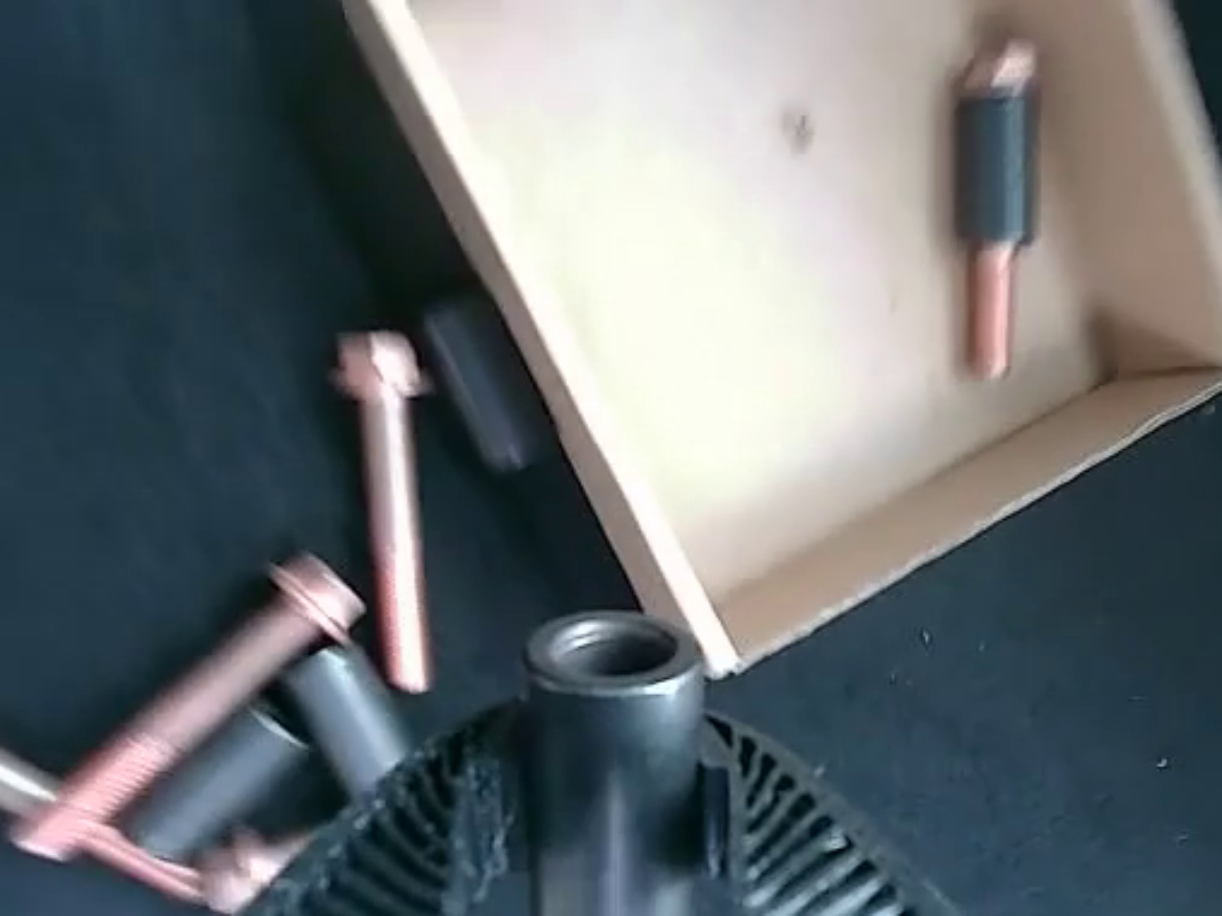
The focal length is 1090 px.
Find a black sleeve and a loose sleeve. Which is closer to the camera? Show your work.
Black sleeve: at (608, 844), depth ≈ 11.6 cm
Loose sleeve: at (478, 382), depth ≈ 23.0 cm
Comparison: 11.6 < 23.0
Answer: black sleeve
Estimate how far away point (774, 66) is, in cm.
25.7
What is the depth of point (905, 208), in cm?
27.2
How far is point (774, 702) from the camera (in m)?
0.281
